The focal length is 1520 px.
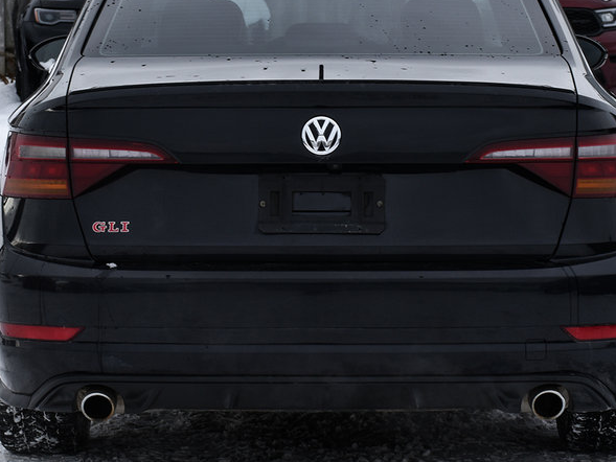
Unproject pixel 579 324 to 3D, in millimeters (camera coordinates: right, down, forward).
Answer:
(686, 236, 3860)

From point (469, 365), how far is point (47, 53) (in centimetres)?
255

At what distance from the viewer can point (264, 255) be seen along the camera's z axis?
382 centimetres

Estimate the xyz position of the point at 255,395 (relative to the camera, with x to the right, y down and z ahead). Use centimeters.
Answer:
(-13, 42, 387)

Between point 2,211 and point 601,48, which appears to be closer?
point 2,211

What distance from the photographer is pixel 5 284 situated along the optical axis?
3.93m

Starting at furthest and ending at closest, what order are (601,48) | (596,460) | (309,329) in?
(601,48)
(596,460)
(309,329)

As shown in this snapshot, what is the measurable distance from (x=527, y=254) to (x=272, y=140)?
0.70 meters

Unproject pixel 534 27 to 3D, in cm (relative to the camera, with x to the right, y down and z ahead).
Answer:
(68, -61, 455)

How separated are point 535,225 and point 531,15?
39.9 inches

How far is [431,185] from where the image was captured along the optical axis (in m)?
3.83

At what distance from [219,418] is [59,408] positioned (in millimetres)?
1086

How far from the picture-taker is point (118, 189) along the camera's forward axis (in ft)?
12.7

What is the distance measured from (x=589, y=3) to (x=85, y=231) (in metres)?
10.3

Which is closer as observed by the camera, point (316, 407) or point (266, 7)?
point (316, 407)

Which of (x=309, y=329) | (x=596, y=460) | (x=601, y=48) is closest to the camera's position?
(x=309, y=329)

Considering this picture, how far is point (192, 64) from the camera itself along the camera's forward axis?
4.16 metres

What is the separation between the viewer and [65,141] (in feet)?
12.8

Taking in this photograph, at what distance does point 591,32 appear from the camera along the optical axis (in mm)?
13143

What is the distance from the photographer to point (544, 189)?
3.87 metres

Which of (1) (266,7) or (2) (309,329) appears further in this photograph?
(1) (266,7)

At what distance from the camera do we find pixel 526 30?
4.53m

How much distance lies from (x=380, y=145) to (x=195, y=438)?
1397 mm
